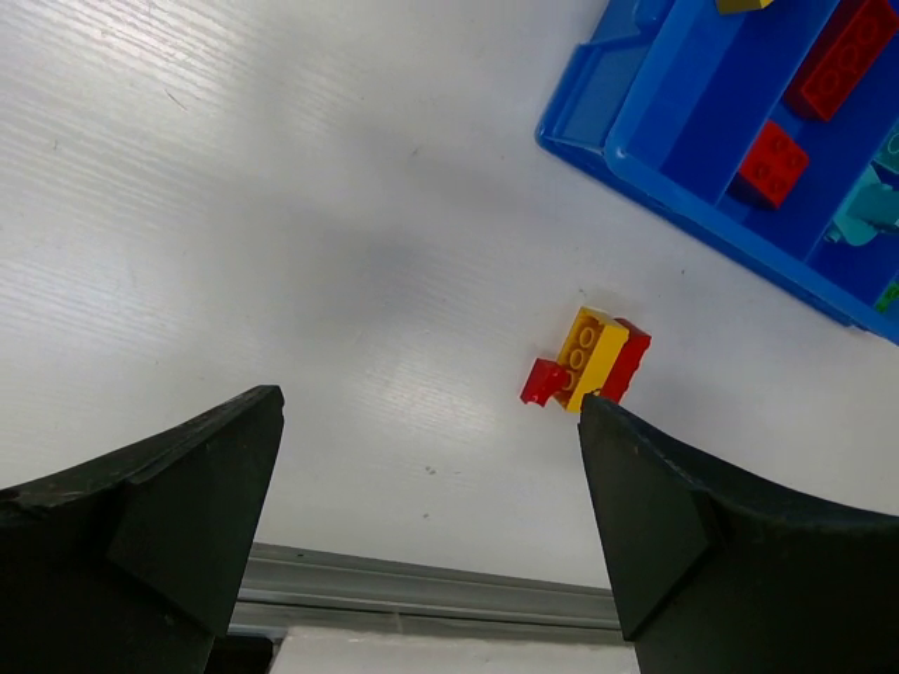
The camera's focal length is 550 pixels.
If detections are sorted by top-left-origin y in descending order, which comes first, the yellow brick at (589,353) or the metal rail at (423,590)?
the metal rail

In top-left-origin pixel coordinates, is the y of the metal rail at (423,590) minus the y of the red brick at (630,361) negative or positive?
positive

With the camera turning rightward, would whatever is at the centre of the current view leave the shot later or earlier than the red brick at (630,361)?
earlier

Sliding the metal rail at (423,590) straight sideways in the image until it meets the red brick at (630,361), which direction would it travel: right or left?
right

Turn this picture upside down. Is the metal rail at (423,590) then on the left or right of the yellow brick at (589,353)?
right

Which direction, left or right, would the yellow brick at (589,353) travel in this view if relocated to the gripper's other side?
left

